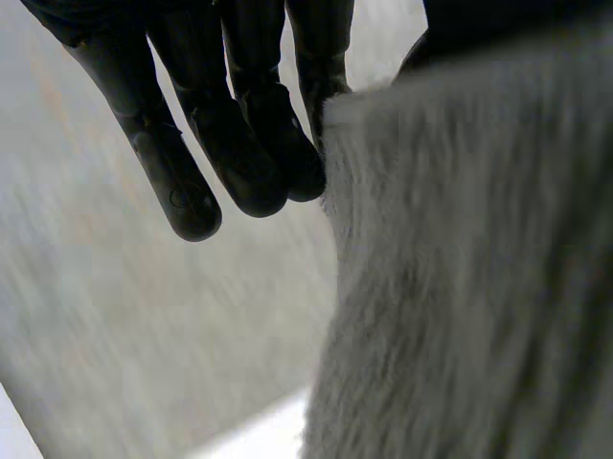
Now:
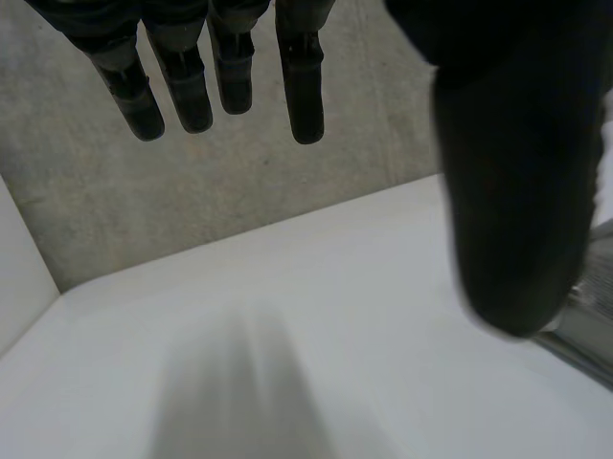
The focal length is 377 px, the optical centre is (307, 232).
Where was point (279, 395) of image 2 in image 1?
out of view
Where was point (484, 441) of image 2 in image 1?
out of view
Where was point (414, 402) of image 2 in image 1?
out of view
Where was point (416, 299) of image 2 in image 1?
out of view
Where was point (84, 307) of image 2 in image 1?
out of view
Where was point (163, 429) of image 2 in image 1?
out of view
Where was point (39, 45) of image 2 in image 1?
[59, 295]
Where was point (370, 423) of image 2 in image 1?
out of view
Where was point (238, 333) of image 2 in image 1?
out of view
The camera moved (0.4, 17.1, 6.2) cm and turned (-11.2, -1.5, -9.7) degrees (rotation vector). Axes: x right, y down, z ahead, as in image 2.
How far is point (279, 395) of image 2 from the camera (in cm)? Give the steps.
Match in image 1: out of view, so can't triangulate
Depth by eye ≈ 23.7 cm
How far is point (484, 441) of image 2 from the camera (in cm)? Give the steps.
Match in image 1: out of view, so can't triangulate
Depth by eye ≈ 17.3 cm
